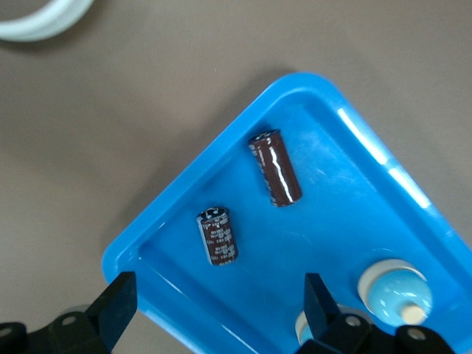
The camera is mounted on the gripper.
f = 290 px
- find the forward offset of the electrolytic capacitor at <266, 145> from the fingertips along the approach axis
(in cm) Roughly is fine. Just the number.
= 7
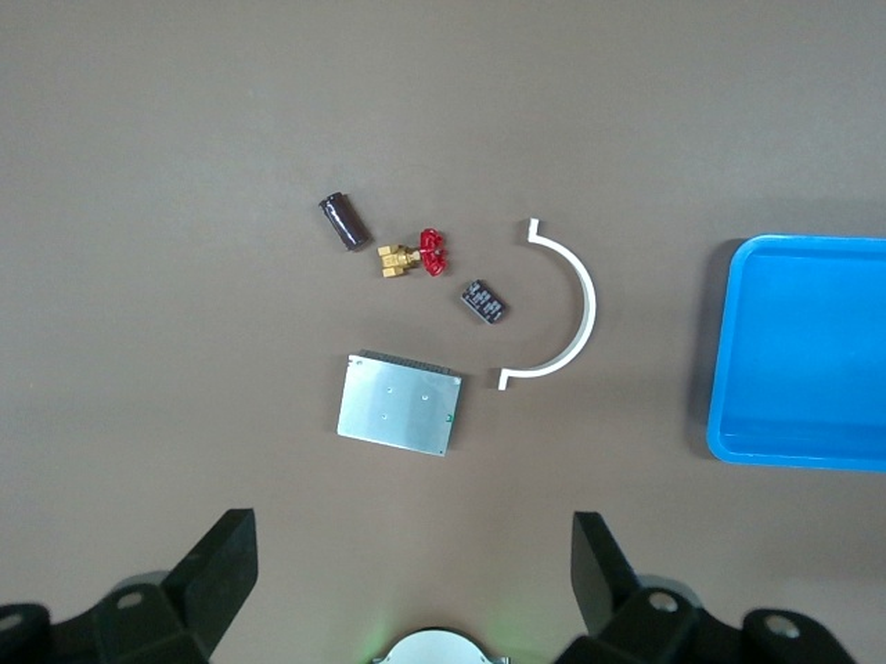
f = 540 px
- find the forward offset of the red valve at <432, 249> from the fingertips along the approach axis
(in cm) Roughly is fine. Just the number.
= 43
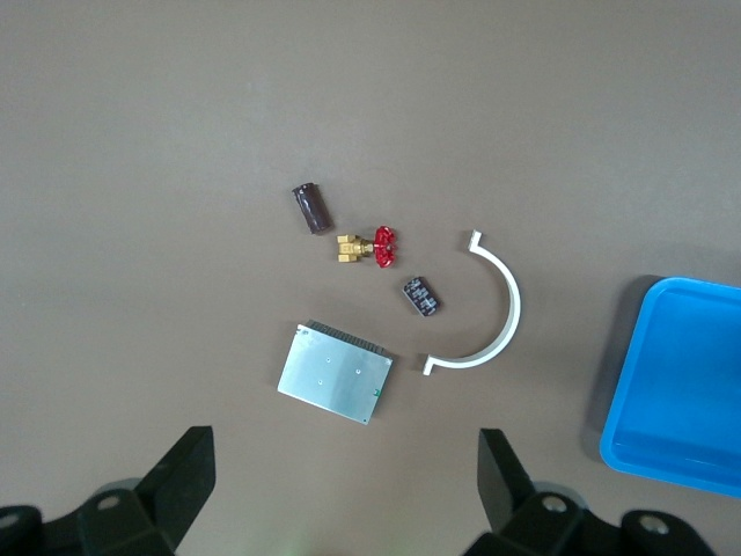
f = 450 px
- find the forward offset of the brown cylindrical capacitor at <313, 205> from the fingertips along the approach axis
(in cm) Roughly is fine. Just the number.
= 42
